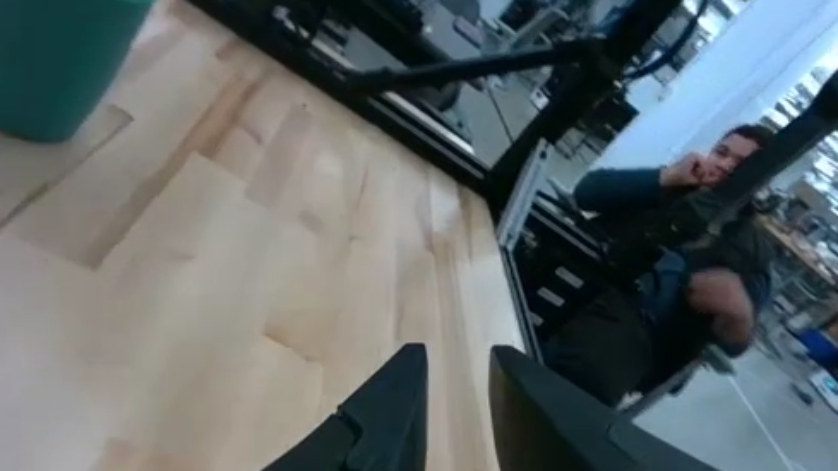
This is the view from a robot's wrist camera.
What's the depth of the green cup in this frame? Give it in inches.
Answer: Close to 10.1 inches.
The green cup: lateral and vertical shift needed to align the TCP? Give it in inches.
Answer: That's 6.9 inches left and 3.3 inches up.
